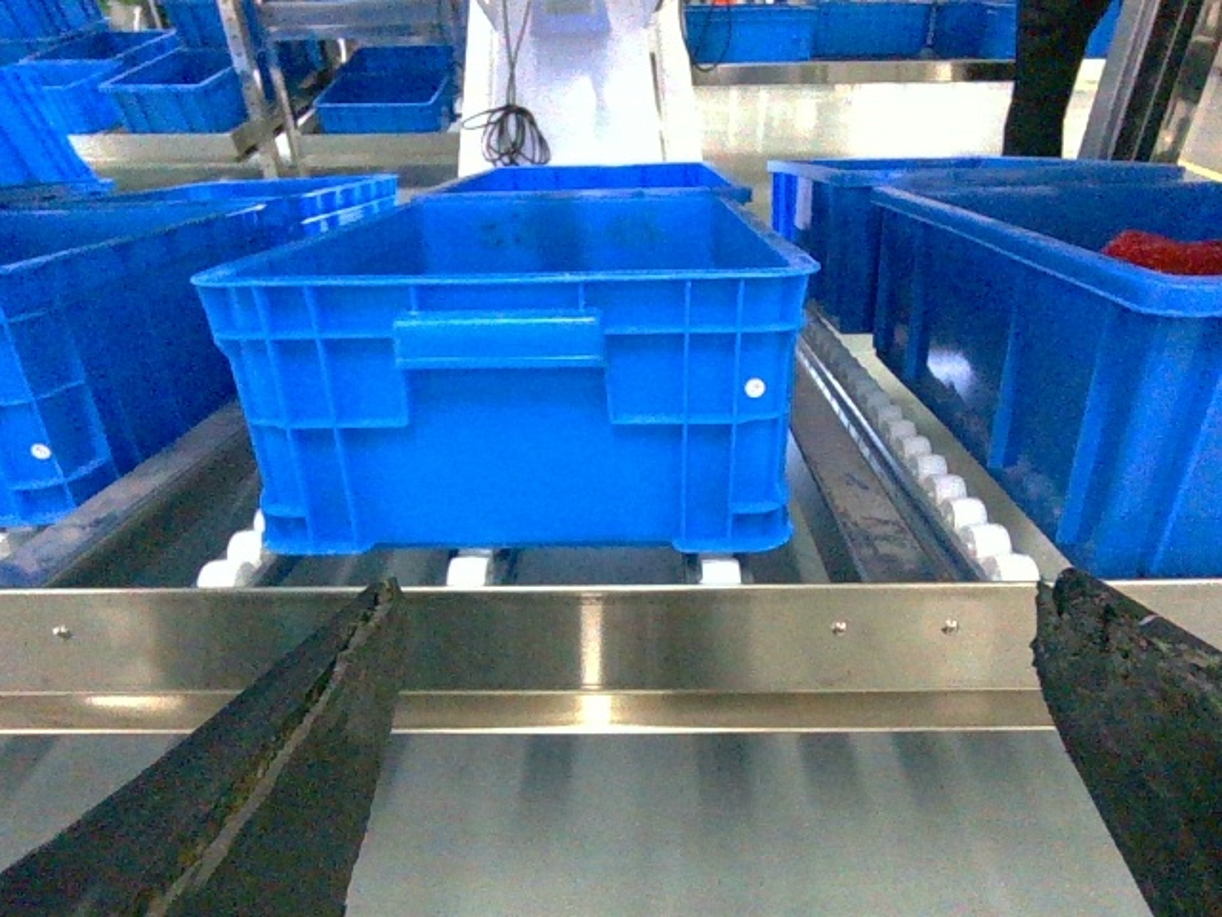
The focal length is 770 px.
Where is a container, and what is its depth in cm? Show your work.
Location: (506, 383)
Edge pixels: (230, 361), (795, 358)
Apparent span = √((795 - 230)² + (361 - 358)²) = 565 px
Real span ≈ 29.6 cm
Depth = focal length × real span / apparent span = 770 × 29.6 / 565 = 40.3 cm
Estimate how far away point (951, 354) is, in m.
0.626
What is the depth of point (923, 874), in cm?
58.4
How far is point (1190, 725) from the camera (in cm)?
7.5
